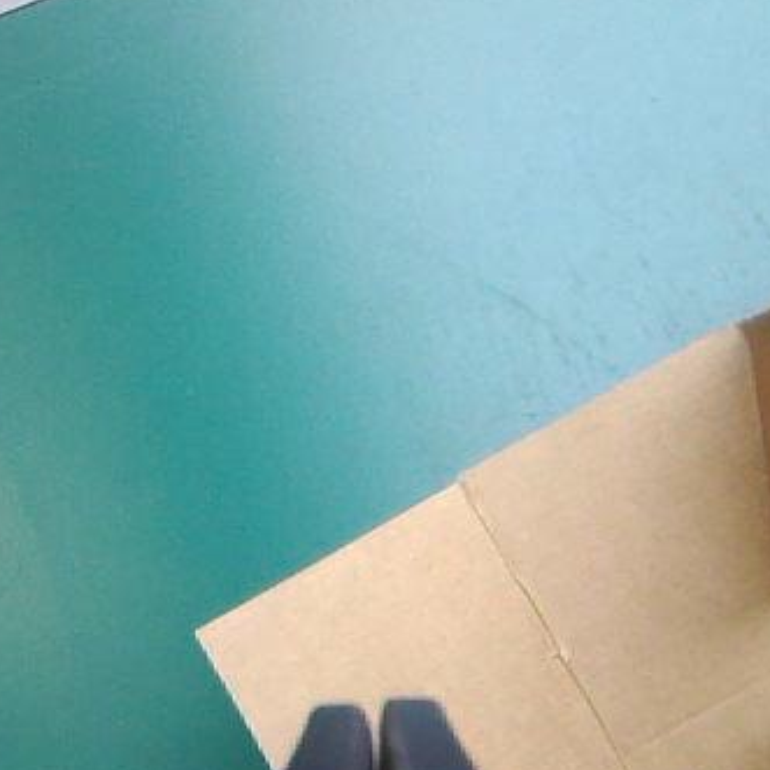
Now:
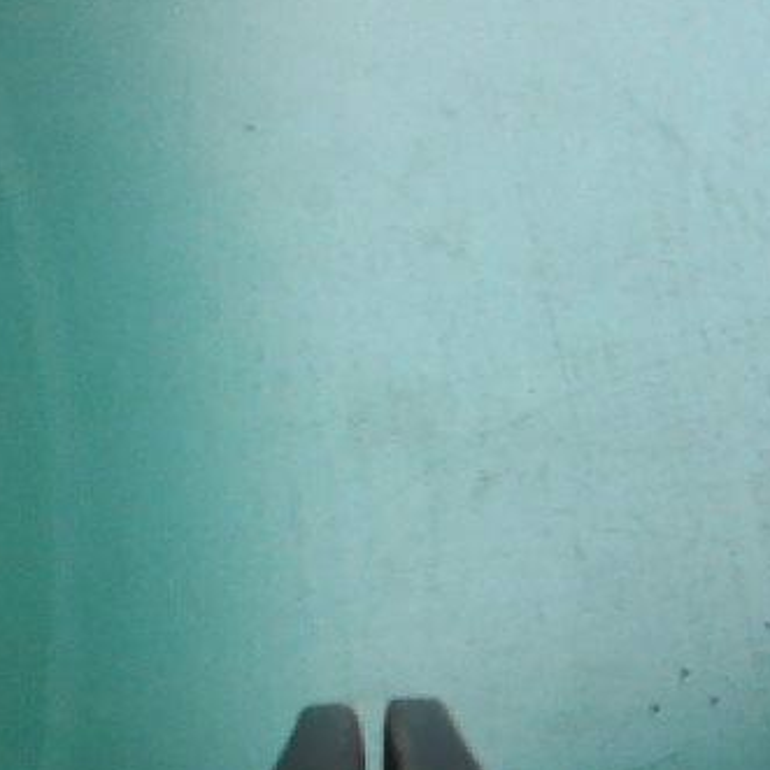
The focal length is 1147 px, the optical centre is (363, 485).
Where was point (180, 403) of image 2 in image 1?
[168, 625]
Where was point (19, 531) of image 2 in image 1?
[68, 752]
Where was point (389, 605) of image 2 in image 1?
hidden
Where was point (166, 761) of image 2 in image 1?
out of view
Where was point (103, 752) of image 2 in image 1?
out of view
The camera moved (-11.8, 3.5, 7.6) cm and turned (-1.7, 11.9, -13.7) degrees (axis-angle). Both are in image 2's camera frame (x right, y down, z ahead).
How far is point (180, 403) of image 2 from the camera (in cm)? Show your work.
Same point in image 1: (168, 625)
Lens distortion: small
Corrected for the turn = (168, 625) rotated by (1.7, -11.9, 13.7) degrees = (-113, 516)
Disparity in x = -113 − 180 = -293 px
Pixels from centre = -113 − 363 = -476 px
Depth = (focal length × move right − pixels from centre × move ahead) ÷ disparity = (1147 × (-11.8) − (-476) × 7.6) ÷ (-293) = (-13534.6 − (-3617.6)) ÷ (-293) = -9917 ÷ (-293) = 33.8 cm
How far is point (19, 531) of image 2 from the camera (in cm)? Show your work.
Same point in image 1: (68, 752)
Lens distortion: small
Corrected for the turn = (68, 752) rotated by (1.7, -11.9, 13.7) degrees = (-257, 625)
Disparity in x = -257 − 19 = -276 px
Pixels from centre = -257 − 363 = -620 px
Depth = (focal length × move right − pixels from centre × move ahead) ÷ disparity = (1147 × (-11.8) − (-620) × 7.6) ÷ (-276) = (-13534.6 − (-4712)) ÷ (-276) = -8822.6 ÷ (-276) = 32.0 cm
